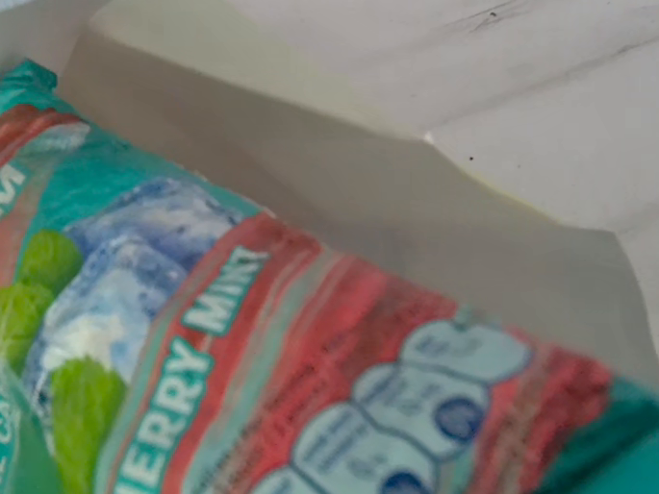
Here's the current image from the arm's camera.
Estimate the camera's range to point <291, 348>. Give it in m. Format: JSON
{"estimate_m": 0.079}
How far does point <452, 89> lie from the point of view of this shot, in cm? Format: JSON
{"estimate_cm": 41.2}
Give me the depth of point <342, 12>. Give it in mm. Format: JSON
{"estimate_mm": 431}
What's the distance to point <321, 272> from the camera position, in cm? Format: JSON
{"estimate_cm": 8.7}
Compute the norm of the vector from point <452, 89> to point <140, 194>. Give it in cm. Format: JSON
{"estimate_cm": 34.0}
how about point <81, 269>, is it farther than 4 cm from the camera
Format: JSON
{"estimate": true}
